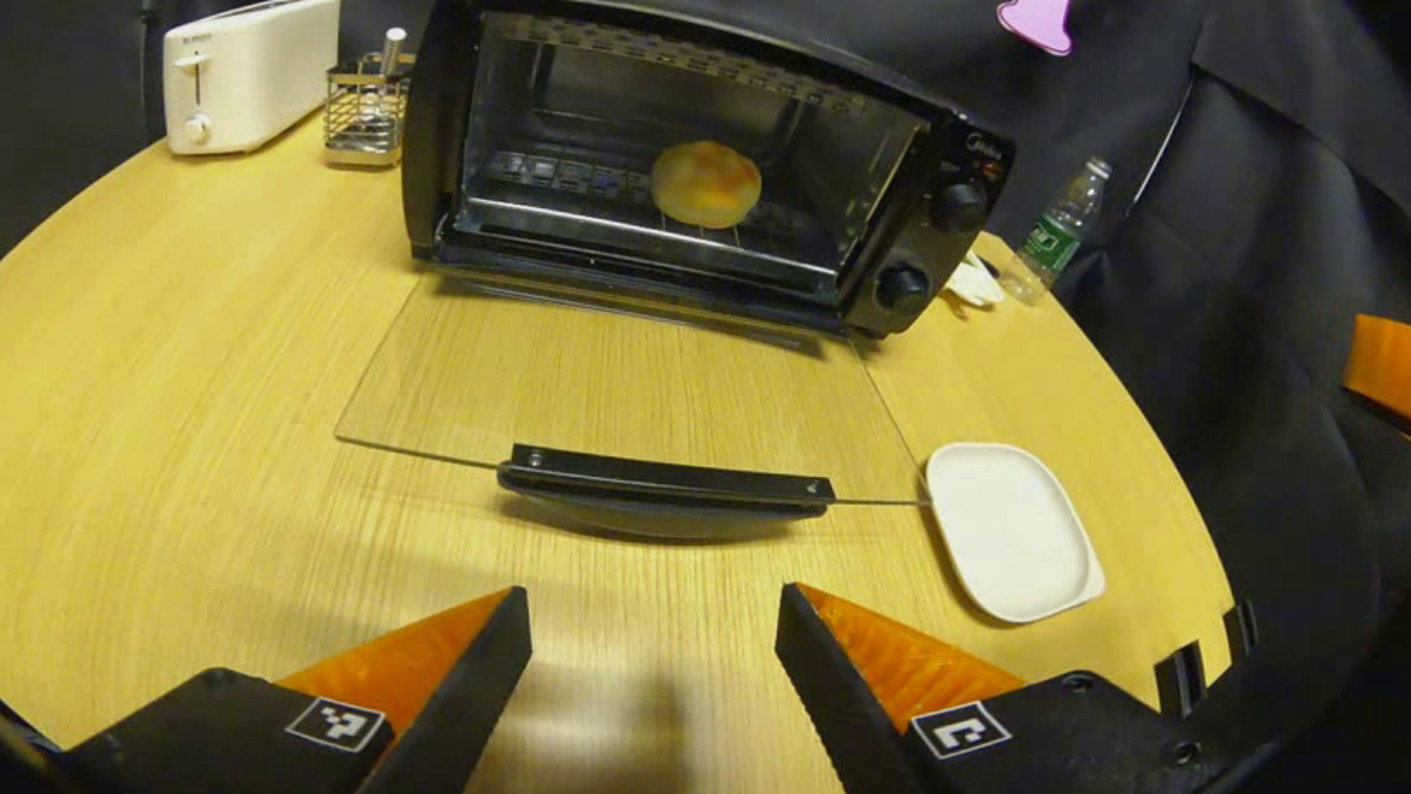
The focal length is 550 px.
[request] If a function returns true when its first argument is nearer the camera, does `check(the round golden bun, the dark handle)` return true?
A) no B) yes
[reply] A
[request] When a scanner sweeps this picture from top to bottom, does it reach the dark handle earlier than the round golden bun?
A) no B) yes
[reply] A
